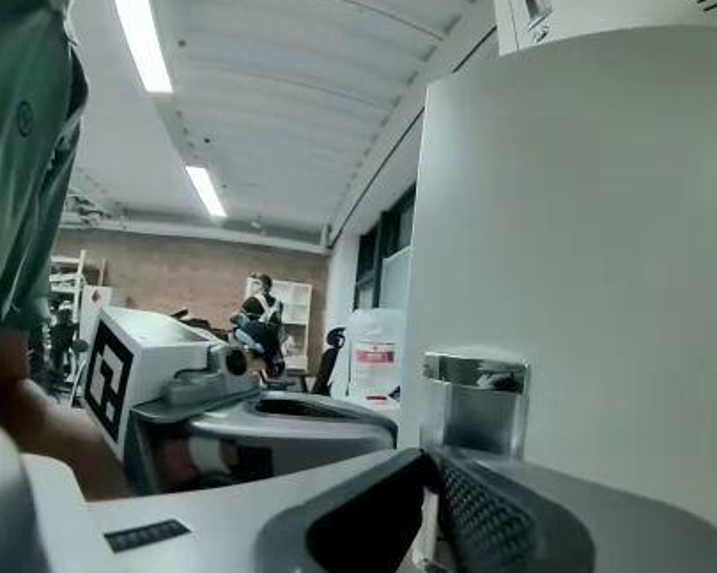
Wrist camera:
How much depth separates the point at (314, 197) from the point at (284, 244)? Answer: 0.89 m behind.
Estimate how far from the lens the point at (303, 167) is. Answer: Depth: 2.91 m.
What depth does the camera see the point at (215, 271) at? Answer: I'd estimate 4.37 m.
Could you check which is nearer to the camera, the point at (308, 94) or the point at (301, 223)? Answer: The point at (308, 94) is closer.
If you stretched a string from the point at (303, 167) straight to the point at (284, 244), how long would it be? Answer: roughly 1.79 m
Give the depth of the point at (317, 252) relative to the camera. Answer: The camera is 4.63 m from the point at (317, 252).
